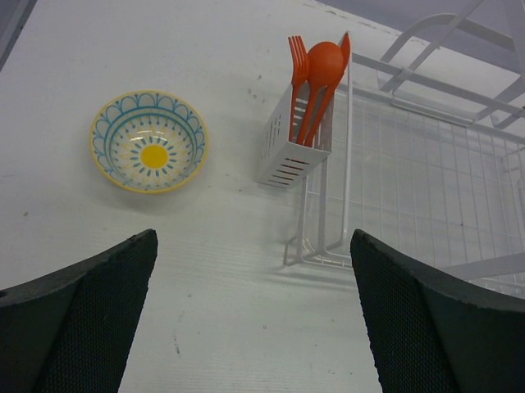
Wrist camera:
1. my fingertips and the white cutlery holder near x=294, y=147: how far apart?
Approximately 7.2 inches.
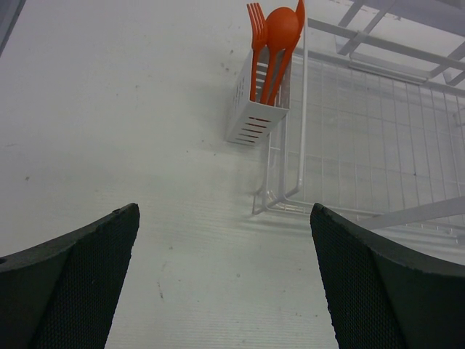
2. my fingertips and the white cutlery holder near x=254, y=109: how far apart?
Approximately 7.9 inches.
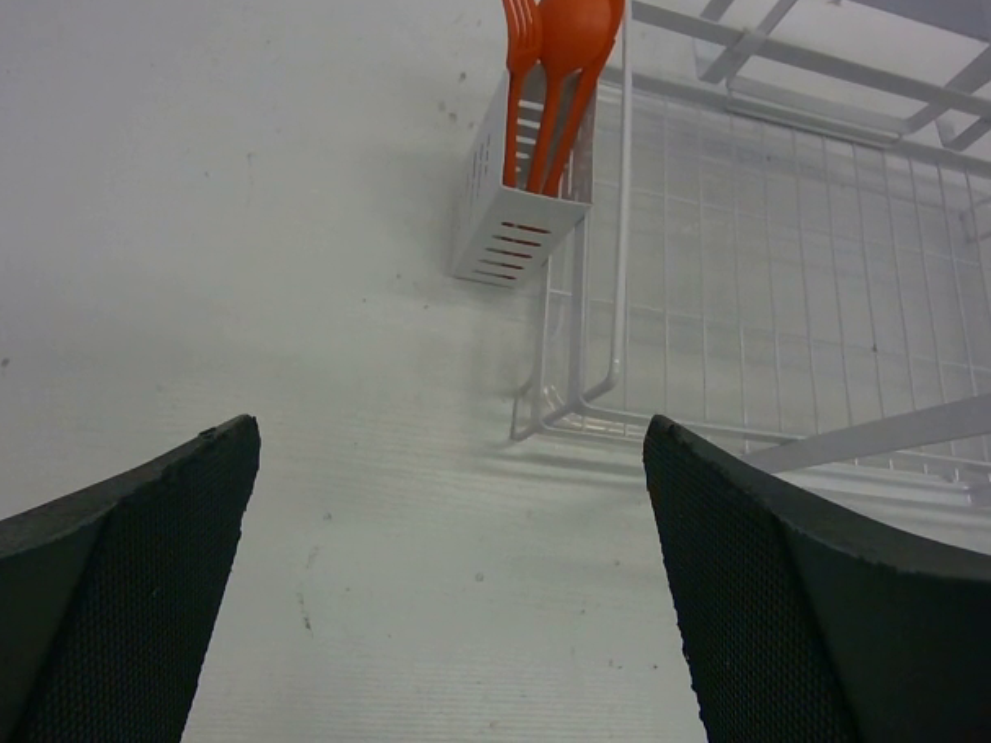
3. my fingertips and the cutlery holder near x=518, y=222: how far apart?
Approximately 8.4 inches.
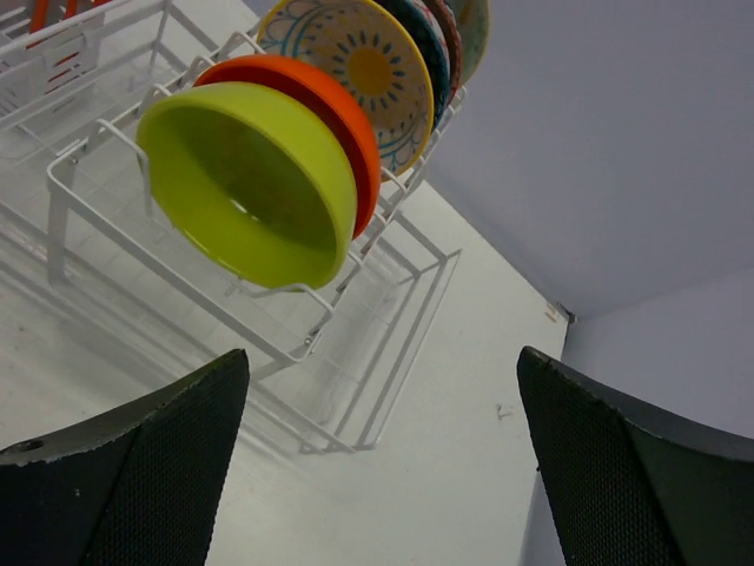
4. my fingertips and the lime-green bowl near x=242, y=189: how far apart?
Approximately 6.0 inches.
